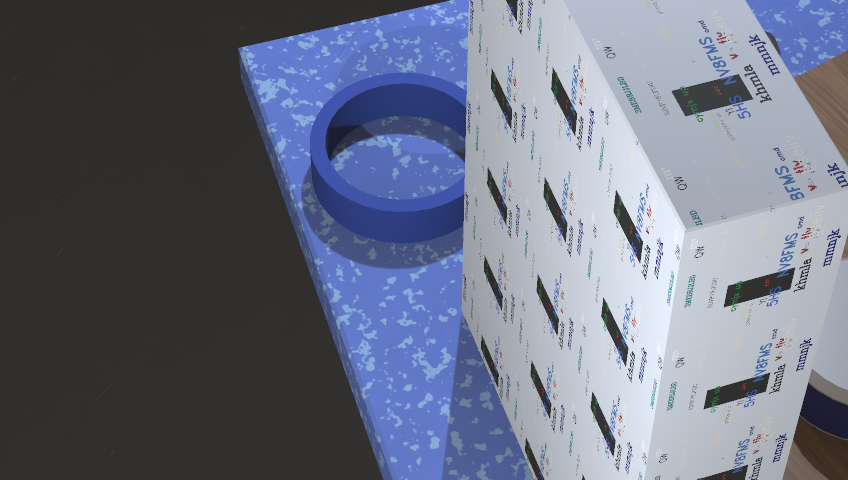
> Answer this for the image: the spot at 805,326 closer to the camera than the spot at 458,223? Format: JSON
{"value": true}
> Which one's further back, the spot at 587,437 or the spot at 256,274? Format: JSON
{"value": "spot at 256,274"}
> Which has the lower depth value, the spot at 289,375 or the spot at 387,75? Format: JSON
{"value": "spot at 387,75"}
